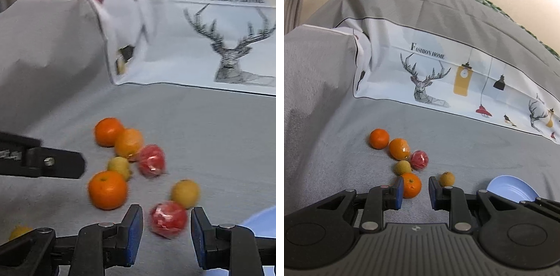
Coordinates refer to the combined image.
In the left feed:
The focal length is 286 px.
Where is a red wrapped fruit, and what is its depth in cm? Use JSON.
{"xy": [168, 220], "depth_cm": 22.9}
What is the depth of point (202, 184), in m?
0.292
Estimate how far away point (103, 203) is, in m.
0.258
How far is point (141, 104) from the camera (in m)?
0.442
